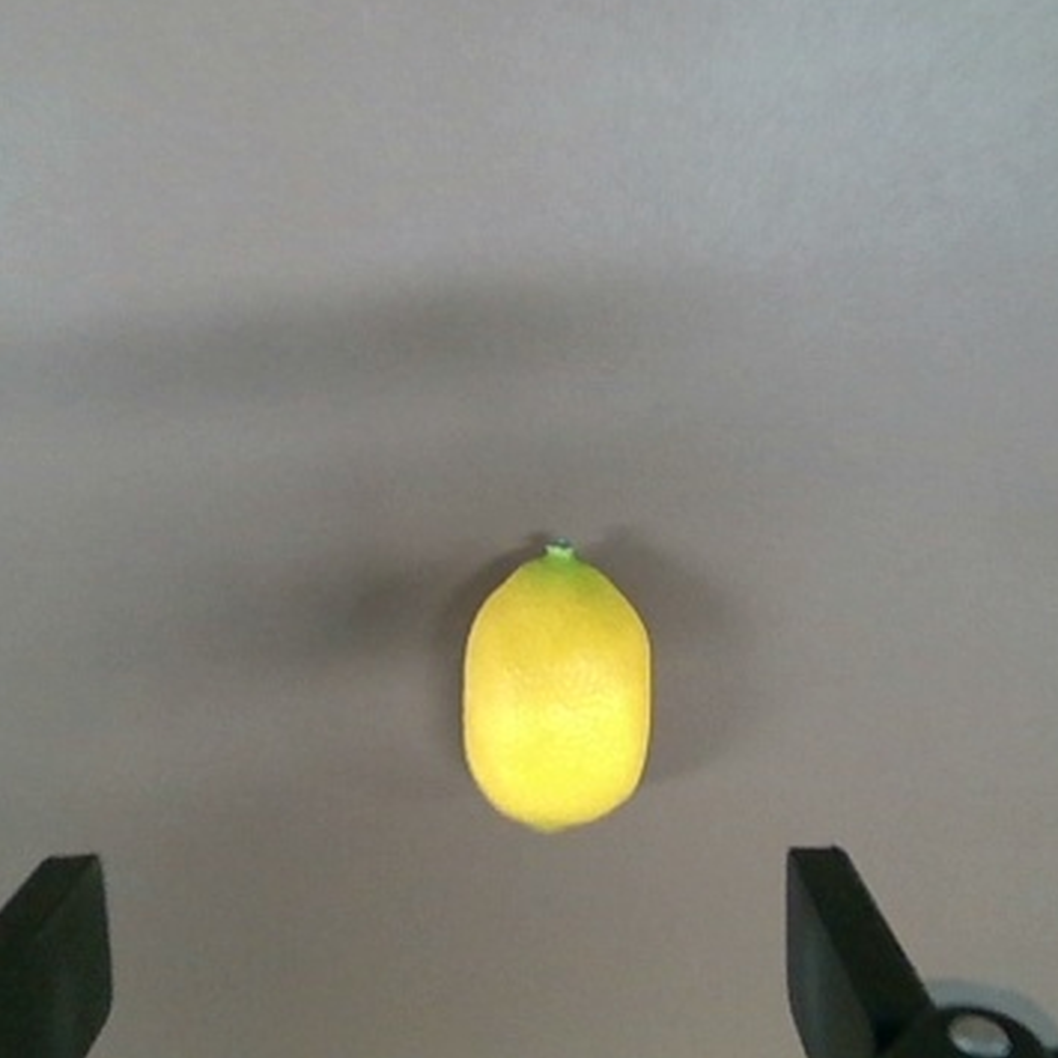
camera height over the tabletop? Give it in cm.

around 37 cm

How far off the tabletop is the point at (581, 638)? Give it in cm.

around 4 cm

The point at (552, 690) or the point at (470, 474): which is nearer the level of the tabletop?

the point at (470, 474)

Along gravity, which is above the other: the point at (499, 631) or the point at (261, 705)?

the point at (499, 631)

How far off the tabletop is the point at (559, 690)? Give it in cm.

around 5 cm

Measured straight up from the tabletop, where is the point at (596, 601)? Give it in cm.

around 3 cm

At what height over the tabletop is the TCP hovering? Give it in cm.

around 23 cm

